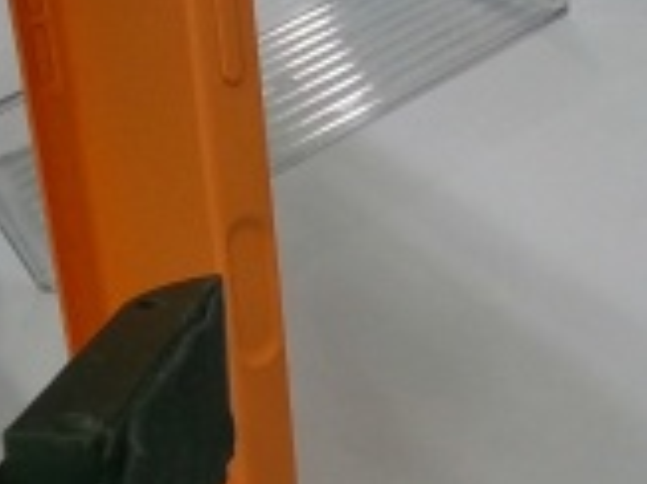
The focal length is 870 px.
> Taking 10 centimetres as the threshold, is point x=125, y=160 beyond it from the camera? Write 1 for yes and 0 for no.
1
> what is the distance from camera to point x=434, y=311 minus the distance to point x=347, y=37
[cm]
-12.5 centimetres
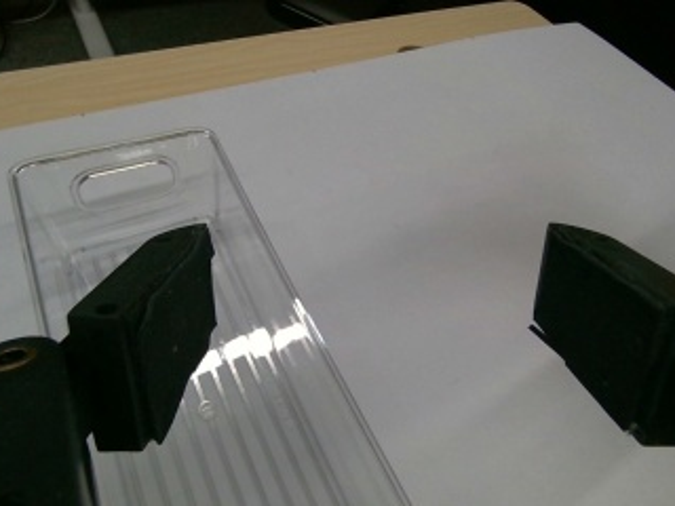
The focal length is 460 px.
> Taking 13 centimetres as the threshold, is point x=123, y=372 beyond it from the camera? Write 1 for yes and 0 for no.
0
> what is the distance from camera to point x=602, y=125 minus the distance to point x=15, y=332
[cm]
20.5 centimetres
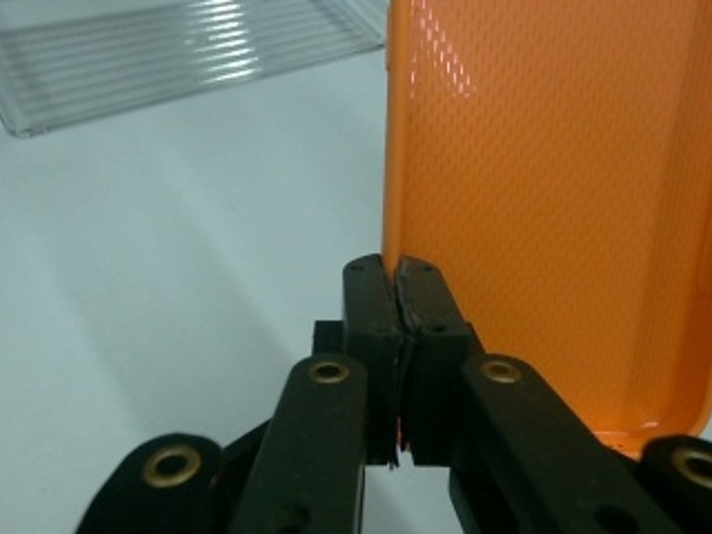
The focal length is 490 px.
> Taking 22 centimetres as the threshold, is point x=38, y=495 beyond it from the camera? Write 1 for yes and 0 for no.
0
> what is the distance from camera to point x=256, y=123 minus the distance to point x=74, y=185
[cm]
4.8 centimetres
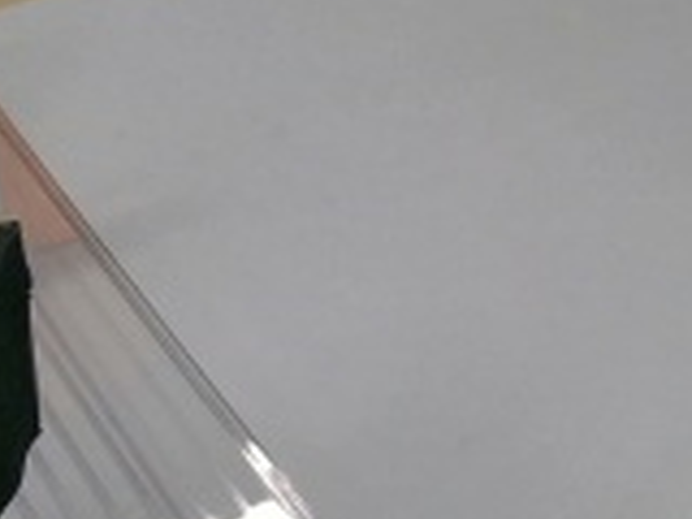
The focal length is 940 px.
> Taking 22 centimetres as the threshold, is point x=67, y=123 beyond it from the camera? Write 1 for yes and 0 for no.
1
